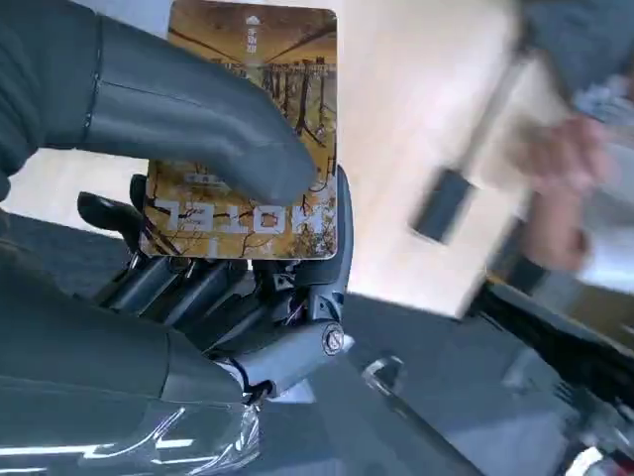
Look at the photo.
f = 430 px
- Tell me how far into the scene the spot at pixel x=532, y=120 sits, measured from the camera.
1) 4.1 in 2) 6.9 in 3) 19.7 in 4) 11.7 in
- 3
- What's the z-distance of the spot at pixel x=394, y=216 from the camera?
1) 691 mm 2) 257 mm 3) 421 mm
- 3
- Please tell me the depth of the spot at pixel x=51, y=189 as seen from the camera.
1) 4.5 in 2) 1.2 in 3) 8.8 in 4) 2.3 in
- 3
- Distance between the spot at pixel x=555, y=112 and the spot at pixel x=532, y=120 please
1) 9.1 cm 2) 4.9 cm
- 2
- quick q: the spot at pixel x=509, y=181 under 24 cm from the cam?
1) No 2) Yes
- 1
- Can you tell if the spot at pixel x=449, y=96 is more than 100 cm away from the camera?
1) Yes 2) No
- 2
